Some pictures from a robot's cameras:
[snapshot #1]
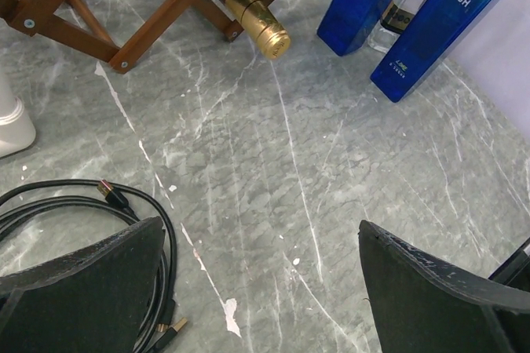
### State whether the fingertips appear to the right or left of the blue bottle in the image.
Left

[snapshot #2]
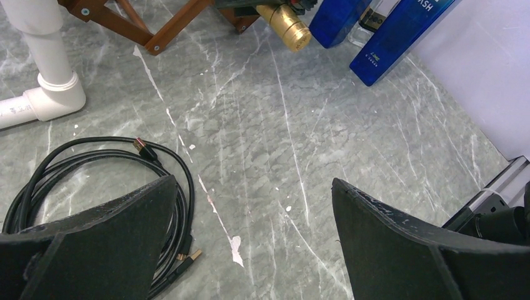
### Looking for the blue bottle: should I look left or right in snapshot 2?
Right

